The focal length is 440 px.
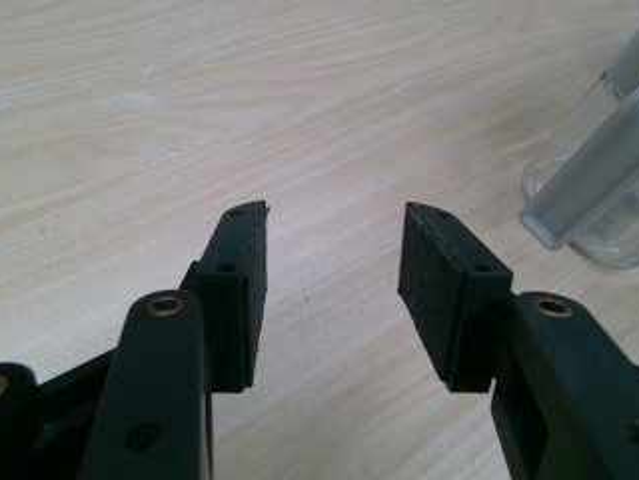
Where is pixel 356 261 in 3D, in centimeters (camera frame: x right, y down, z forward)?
(1.6, 0.9, 18.9)

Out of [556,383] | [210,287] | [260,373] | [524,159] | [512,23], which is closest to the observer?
[556,383]

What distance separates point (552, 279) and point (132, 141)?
207mm

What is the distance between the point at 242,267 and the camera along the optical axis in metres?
0.083

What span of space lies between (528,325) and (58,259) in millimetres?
164

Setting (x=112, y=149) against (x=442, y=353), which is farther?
(x=112, y=149)

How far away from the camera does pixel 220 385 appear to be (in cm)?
8.5

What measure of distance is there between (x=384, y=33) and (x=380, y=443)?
0.859 feet

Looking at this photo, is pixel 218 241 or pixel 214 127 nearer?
pixel 218 241

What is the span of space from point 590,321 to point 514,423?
2.1 centimetres

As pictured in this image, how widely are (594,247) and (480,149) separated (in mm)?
79

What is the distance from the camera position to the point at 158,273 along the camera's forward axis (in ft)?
0.552

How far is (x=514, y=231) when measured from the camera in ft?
0.709

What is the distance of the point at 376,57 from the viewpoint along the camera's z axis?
0.923 feet

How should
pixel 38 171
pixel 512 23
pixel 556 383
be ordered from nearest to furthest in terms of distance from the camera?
pixel 556 383 < pixel 38 171 < pixel 512 23

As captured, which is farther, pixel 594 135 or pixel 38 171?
pixel 38 171

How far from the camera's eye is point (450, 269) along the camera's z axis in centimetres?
8.4

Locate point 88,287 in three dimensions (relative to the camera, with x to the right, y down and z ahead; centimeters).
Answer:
(-8.7, 1.8, 16.0)

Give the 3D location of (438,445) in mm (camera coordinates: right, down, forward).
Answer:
(41, 71, 151)

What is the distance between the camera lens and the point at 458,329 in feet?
0.271

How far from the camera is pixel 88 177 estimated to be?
0.616 feet

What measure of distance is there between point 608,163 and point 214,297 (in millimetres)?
146

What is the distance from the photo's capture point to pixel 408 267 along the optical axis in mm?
113
